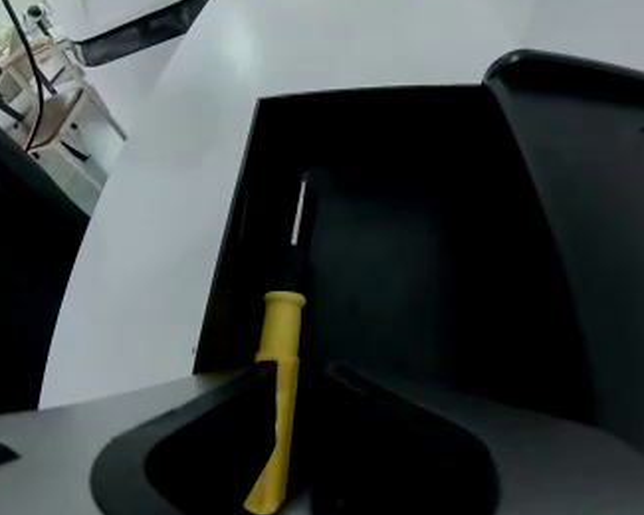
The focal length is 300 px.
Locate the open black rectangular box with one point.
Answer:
[425,270]

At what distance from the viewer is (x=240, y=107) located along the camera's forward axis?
0.685 feet

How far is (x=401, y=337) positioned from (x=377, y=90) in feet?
0.38

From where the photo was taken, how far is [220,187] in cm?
17.8

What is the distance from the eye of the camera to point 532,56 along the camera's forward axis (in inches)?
3.92

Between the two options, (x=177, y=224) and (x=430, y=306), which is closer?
(x=430, y=306)

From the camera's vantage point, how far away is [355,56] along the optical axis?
225 millimetres

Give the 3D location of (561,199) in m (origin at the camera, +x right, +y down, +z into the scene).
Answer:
(0.080, -0.017, 0.084)

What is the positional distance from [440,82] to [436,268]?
0.512 feet

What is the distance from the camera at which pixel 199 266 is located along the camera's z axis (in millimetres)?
158

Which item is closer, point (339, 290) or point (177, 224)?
point (339, 290)

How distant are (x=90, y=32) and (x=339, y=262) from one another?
983 millimetres

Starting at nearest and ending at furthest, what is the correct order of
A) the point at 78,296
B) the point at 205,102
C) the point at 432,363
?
the point at 432,363, the point at 78,296, the point at 205,102

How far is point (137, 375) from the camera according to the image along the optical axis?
13.6 centimetres

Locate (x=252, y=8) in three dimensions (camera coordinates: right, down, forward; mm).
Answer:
(-83, -308, 293)

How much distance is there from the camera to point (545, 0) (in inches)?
10.21

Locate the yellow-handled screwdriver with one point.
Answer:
[282,333]

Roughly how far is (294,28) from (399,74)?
137mm

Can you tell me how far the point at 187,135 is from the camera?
202 mm
